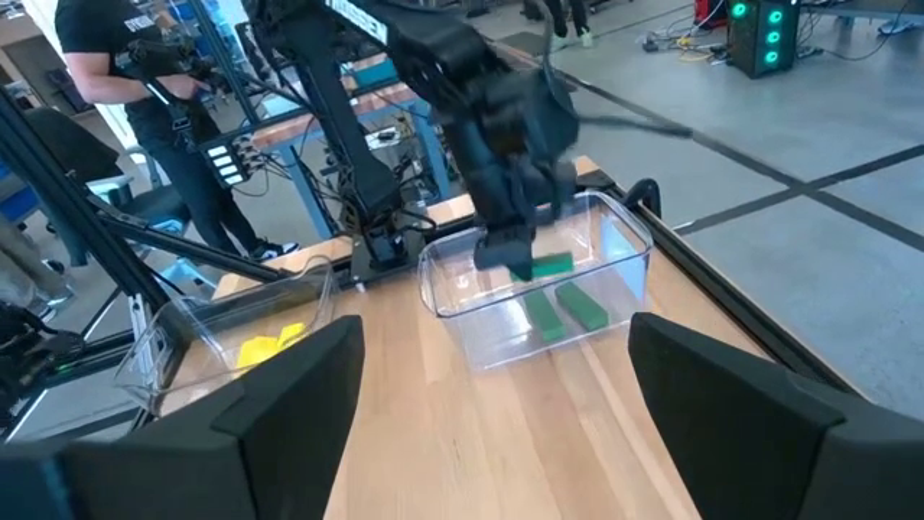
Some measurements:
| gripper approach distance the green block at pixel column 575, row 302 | 0.353 m |
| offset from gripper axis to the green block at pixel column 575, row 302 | right: 0.114 m, down: 0.167 m |
